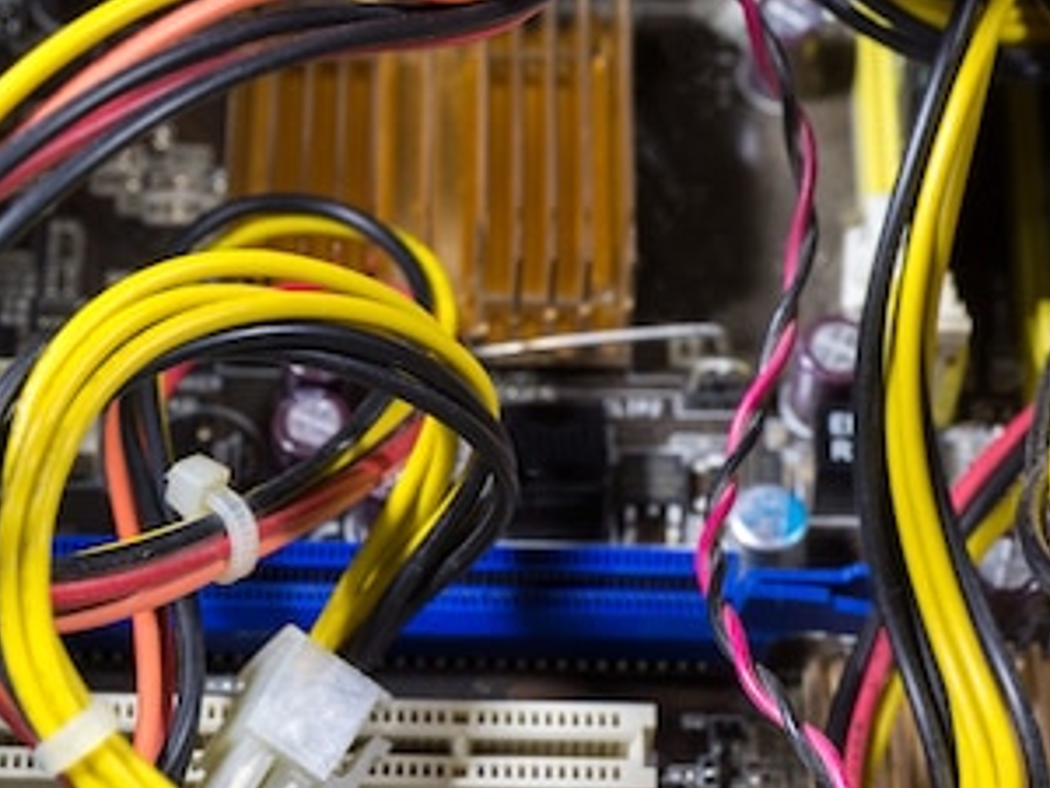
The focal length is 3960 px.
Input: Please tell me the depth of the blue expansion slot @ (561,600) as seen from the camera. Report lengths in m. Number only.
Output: 0.438
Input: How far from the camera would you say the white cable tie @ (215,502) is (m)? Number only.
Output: 0.394
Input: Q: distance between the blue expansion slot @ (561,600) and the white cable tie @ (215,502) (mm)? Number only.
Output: 58
